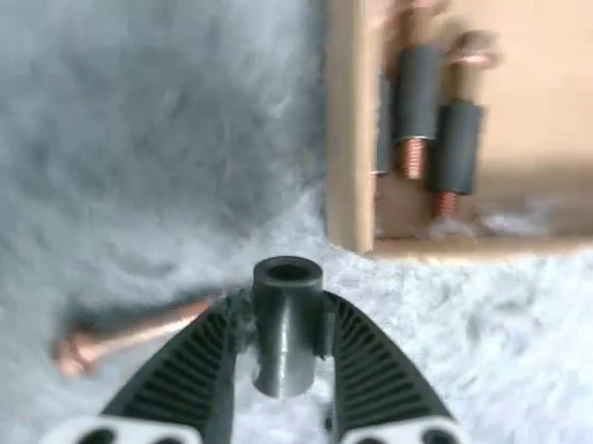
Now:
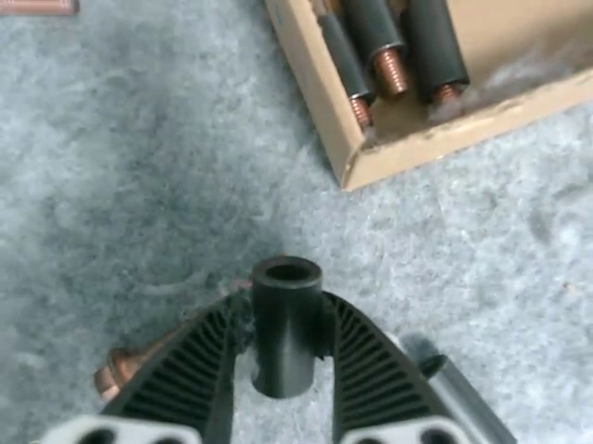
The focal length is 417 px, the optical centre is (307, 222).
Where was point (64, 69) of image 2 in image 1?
[96, 10]
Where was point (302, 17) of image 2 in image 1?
[364, 115]
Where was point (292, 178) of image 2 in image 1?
[288, 214]
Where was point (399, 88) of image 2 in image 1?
[414, 176]
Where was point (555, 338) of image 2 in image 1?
hidden
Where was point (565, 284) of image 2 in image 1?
[471, 381]
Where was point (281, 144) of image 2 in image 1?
[289, 178]
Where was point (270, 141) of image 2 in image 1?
[279, 169]
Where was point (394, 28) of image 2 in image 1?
[433, 122]
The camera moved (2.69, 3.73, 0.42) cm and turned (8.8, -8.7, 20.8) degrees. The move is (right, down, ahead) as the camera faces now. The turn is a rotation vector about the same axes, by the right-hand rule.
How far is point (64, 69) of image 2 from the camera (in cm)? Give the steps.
Match in image 1: (96, 10)
Lens distortion: small
Without the rotation = (96, 10) rotated by (-8.8, 8.7, -20.8) degrees = (135, 162)
Disparity in y = 162 - 69 = 93 px
Pixels from centre = 162 - 222 = -60 px
Depth = (focal length · move down - pixels from centre · move ahead) / disparity = (417 · 3.73 - (-60) · 0.42) / 93 = (1555.41 - (-25.2)) / 93 = 1580.61 / 93 = 17.0 cm
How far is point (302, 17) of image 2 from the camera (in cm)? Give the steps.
Match in image 1: (364, 115)
Lens distortion: small
Without the rotation = (364, 115) rotated by (-8.8, 8.7, -20.8) degrees = (396, 154)
Disparity in y = 154 - 17 = 137 px
Pixels from centre = 154 - 222 = -68 px
Depth = (focal length · move down - pixels from centre · move ahead) / disparity = (417 · 3.73 - (-68) · 0.42) / 137 = (1555.41 - (-28.56)) / 137 = 1583.97 / 137 = 11.6 cm
